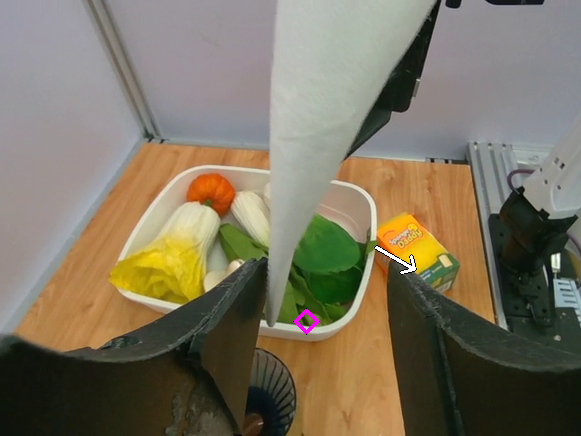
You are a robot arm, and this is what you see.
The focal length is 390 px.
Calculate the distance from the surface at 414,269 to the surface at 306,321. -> 168 millimeters
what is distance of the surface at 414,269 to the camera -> 542 millimeters
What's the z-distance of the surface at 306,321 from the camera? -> 527 millimeters
